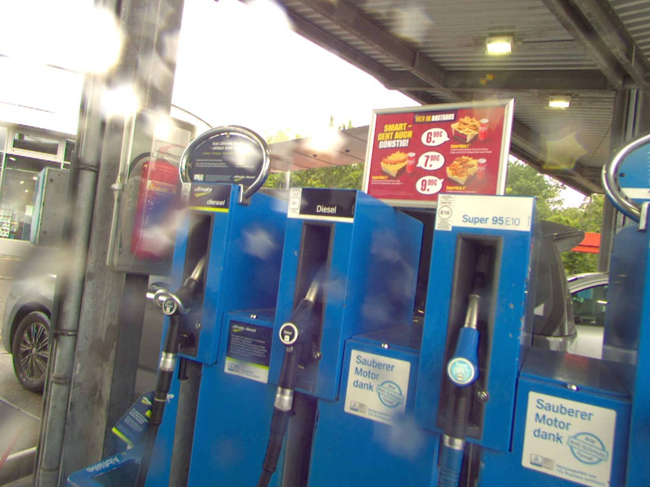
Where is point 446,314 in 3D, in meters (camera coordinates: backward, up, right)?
(-2.34, -0.34, 0.60)

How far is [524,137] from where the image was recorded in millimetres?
1322

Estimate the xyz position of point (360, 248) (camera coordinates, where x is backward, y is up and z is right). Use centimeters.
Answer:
(-119, -1, 9)

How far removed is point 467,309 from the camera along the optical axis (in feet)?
7.19

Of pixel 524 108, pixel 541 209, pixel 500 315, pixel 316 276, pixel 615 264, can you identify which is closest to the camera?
pixel 541 209

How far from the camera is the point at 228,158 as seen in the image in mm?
1463

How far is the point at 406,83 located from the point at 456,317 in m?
1.25

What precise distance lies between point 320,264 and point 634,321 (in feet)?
3.45

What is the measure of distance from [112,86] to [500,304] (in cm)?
202

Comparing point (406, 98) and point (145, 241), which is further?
point (145, 241)

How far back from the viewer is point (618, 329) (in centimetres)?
151

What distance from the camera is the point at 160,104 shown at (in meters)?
1.90

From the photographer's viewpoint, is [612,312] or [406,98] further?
[612,312]

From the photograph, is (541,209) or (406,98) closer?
(541,209)

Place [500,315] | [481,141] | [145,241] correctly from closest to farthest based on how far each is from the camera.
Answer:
[481,141]
[145,241]
[500,315]

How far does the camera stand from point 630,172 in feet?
24.9

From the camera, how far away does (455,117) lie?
4.66 ft

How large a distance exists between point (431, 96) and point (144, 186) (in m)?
1.20

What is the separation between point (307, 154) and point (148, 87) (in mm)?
13086

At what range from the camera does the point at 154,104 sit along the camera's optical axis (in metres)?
1.89

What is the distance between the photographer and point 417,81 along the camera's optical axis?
1.40 m

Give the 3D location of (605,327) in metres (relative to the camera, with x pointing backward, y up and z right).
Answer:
(-1.40, -0.24, 0.82)

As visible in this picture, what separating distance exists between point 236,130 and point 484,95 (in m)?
0.71
